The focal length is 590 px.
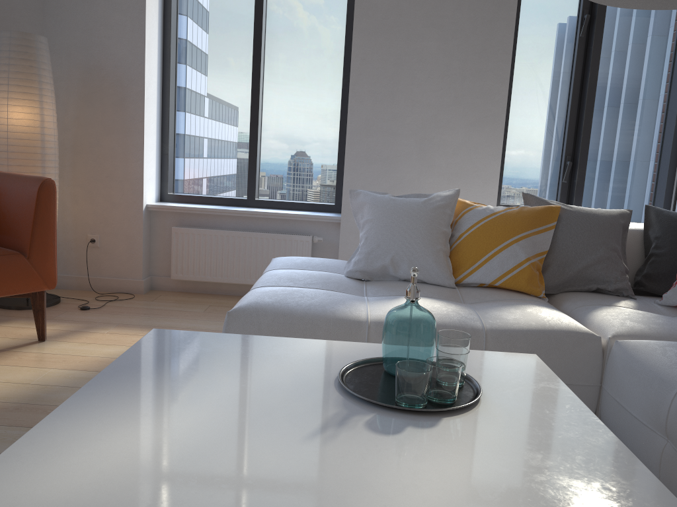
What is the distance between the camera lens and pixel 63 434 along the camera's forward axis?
1020 mm

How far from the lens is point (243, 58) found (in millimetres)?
4147

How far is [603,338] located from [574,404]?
887 millimetres

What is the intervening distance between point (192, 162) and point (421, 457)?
11.8ft

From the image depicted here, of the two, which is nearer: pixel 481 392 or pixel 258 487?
pixel 258 487

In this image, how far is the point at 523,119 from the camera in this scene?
417cm

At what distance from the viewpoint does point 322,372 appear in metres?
1.40

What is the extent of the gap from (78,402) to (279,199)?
10.5 ft

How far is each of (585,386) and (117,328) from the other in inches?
91.3

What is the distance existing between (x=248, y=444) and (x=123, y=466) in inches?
8.2

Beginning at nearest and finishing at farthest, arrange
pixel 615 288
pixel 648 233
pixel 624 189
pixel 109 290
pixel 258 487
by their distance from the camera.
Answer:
1. pixel 258 487
2. pixel 615 288
3. pixel 648 233
4. pixel 109 290
5. pixel 624 189

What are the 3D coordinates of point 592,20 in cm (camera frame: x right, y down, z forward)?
(173, -160, 401)

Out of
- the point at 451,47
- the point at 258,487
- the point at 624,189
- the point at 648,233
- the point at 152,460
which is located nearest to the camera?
the point at 258,487

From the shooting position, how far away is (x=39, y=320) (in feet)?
9.28

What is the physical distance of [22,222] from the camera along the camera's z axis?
2.72 metres

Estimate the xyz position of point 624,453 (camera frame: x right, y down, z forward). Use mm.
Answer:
(528, 370, 1082)

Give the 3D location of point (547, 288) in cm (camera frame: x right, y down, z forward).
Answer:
(95, 16, 266)

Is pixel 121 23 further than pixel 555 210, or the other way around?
pixel 121 23

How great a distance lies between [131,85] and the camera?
374cm

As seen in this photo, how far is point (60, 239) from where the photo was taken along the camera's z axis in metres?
3.89

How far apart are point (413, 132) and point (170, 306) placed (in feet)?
6.19

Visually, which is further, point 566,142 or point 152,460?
point 566,142

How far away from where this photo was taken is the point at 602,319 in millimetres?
2216
